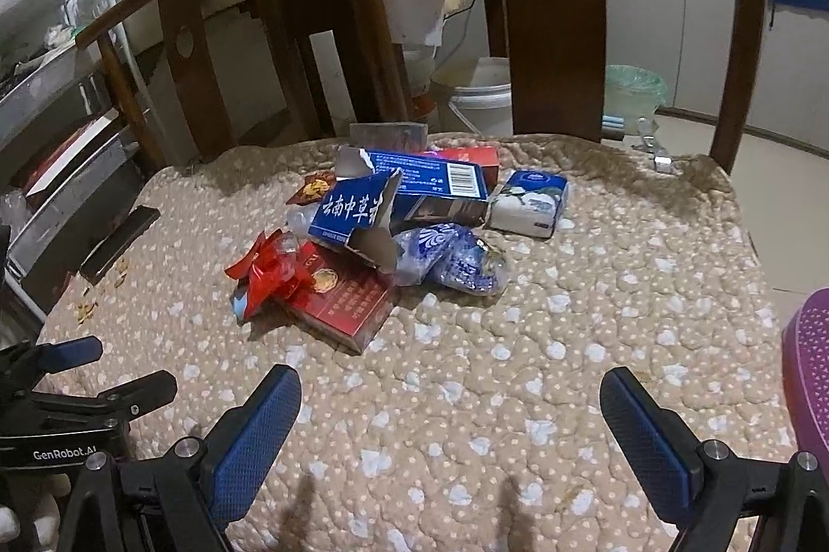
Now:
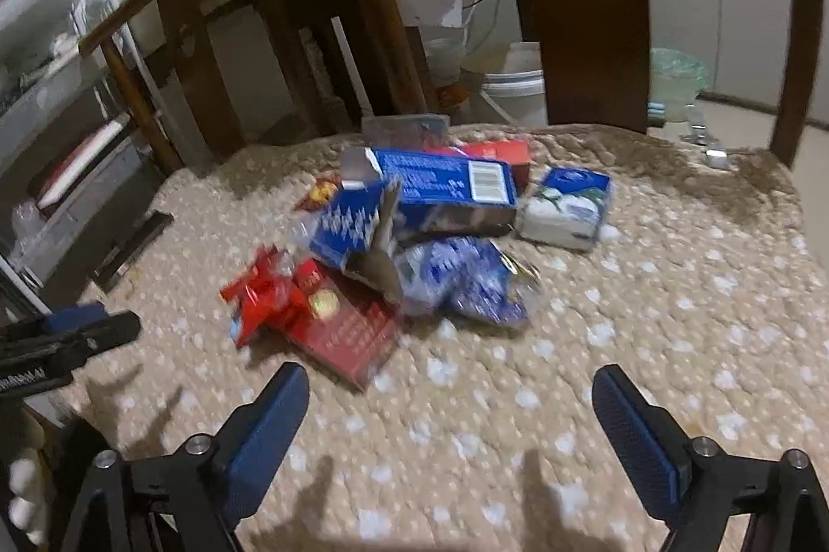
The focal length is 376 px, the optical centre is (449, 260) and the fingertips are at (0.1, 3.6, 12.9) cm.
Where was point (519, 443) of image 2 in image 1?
[496, 388]
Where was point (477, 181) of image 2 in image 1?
[454, 179]
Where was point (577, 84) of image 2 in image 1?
[542, 98]
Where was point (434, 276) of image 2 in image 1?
[421, 253]
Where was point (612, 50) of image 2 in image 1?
[574, 69]
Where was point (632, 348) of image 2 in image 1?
[587, 314]
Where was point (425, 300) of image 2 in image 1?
[415, 272]
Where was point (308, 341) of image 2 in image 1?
[310, 311]
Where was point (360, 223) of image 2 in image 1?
[364, 206]
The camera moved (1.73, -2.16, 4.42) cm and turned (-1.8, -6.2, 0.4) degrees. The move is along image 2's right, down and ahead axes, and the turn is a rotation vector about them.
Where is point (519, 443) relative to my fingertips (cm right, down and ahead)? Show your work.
Same point in image 1: (496, 388)
Lens distortion: too large to triangulate
Estimated depth ≈ 17.0 cm
Right of the camera ≈ 3.5 cm
Down from the camera ≈ 9.2 cm
Offset = (right, down, depth) - fingertips = (3.5, 9.2, 17.0) - (0.1, 3.6, 12.9) = (3.4, 5.6, 4.1) cm
Between the fingers? no
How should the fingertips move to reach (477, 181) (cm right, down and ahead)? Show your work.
Same point in image 1: (454, 179)
Lens distortion: small
Without the rotation = (454, 179) rotated by (1.8, 6.2, -0.4) degrees = (494, 166)
Parallax in x = 494 - 477 = 17 px
Pixels from centre = 494 - 449 = 45 px
Depth = (focal length · move right - pixels from centre · move ahead) / parallax = (376 · 1.73 - 45 · 4.42) / 17 = (650.48 - 198.9) / 17 = 451.58 / 17 = 26.6 cm
Right of the camera = (x - centre x) · depth / focal length = (477 - 449) · 26.6 / 376 = 2.0 cm
Down from the camera = (y - centre y) · depth / focal length = (181 - 260) · 26.6 / 376 = -5.6 cm
Offset = (right, down, depth) - fingertips = (2.0, -5.6, 26.6) - (0.1, 3.6, 12.9) = (1.9, -9.2, 13.7) cm
Between the fingers? no
